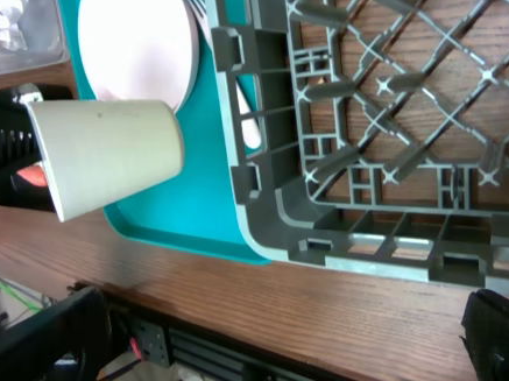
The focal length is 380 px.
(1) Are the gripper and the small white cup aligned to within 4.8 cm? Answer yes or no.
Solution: no
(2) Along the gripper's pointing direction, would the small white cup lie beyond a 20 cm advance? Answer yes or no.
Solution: no
